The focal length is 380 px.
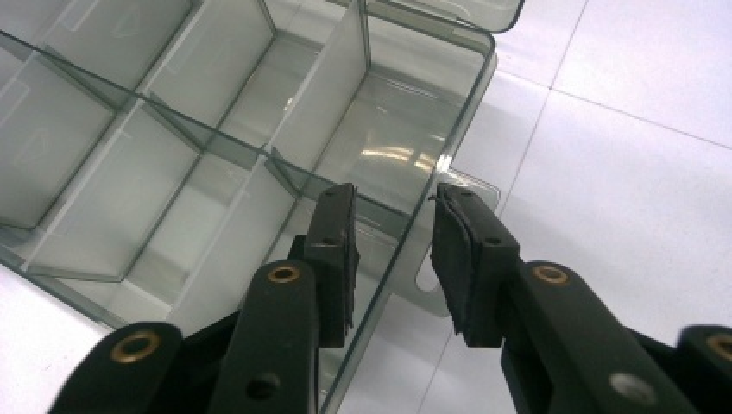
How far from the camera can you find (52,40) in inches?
5.31

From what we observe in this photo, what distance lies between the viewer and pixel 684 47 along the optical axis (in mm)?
157

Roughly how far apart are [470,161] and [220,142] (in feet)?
0.31

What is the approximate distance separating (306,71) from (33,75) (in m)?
0.10

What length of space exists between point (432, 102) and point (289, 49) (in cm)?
7.0

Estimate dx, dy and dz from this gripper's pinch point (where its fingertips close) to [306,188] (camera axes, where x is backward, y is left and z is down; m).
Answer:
(-0.019, 0.029, -0.013)

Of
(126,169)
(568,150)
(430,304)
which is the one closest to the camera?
(430,304)

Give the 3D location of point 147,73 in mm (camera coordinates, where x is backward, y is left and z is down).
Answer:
(-175, 102, -63)

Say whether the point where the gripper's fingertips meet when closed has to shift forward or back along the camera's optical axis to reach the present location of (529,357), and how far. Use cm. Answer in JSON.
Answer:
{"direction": "back", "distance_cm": 4.6}

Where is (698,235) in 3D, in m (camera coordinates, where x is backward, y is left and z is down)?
(-0.136, -0.122, 0.011)

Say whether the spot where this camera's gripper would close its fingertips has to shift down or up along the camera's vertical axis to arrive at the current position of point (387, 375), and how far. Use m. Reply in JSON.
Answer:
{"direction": "down", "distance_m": 0.053}

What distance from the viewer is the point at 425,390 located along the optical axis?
13.0 centimetres

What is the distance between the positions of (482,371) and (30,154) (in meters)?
0.19

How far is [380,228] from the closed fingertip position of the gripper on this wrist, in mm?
27

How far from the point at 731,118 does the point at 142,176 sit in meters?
0.23

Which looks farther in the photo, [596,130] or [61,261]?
[596,130]

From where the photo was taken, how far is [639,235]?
138 mm

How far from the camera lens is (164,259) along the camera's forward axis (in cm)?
14.9

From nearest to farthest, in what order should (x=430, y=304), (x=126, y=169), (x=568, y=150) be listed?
(x=430, y=304), (x=126, y=169), (x=568, y=150)

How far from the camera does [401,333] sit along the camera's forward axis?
0.14m

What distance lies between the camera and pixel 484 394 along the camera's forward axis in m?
0.13

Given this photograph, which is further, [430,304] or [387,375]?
[387,375]

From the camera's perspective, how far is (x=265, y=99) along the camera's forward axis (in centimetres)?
16.4

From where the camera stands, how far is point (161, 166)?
143 millimetres

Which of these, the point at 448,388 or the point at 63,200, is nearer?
the point at 448,388

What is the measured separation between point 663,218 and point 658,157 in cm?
2.4

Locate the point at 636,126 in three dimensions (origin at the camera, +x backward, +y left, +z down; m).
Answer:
(-0.149, -0.108, -0.032)
